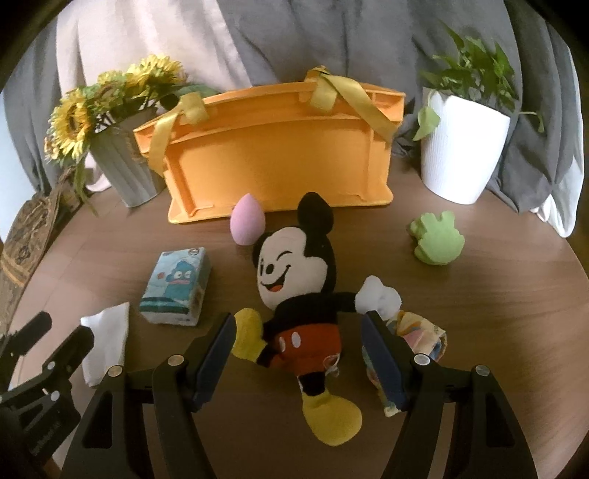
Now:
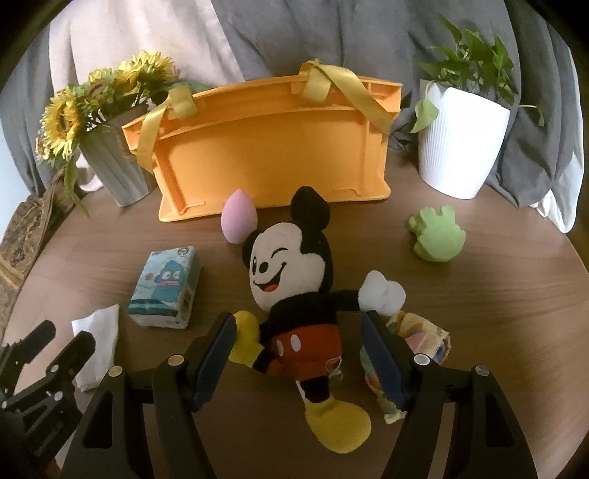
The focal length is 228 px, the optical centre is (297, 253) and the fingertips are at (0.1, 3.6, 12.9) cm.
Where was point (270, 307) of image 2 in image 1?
[275, 306]
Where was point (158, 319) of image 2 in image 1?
[170, 316]
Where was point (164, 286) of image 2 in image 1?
[175, 285]
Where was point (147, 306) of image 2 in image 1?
[159, 304]
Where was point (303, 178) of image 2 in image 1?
[309, 184]
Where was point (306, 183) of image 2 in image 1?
[312, 189]
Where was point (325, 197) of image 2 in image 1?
[330, 202]
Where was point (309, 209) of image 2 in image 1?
[314, 214]
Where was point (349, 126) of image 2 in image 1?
[354, 134]
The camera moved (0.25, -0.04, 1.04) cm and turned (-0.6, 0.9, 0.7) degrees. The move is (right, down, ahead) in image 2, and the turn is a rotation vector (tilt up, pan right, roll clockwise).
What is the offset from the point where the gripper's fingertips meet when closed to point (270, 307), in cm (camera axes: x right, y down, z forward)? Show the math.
Match in image 1: (275, 306)
Lens distortion: small
Corrected for the turn = (275, 306) rotated by (0.6, -0.9, -0.7) degrees = (272, 304)
Parallax in y = 304 - 307 = -3 px, too small to triangulate
Depth ≈ 13.5 cm
Right of the camera = (x - centre x) * depth / focal length = (270 - 297) * 13.5 / 228 = -1.6 cm
Down from the camera = (y - centre y) * depth / focal length = (307 - 253) * 13.5 / 228 = 3.2 cm
Offset = (right, down, depth) - fingertips = (-1.6, 3.2, 13.5) - (0.1, 3.6, 12.9) = (-1.7, -0.4, 0.6) cm
Is that point where the fingertips would close? maybe
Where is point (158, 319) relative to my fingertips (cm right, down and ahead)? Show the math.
Match in image 1: (170, 316)
Lens distortion: too large to triangulate
Depth ≈ 15.0 cm
Right of the camera ≈ -11.0 cm
Down from the camera ≈ 5.2 cm
Offset = (right, down, depth) - fingertips = (-11.0, 5.2, 15.0) - (0.1, 3.6, 12.9) = (-11.1, 1.6, 2.1) cm
Is that point where the fingertips would close? no
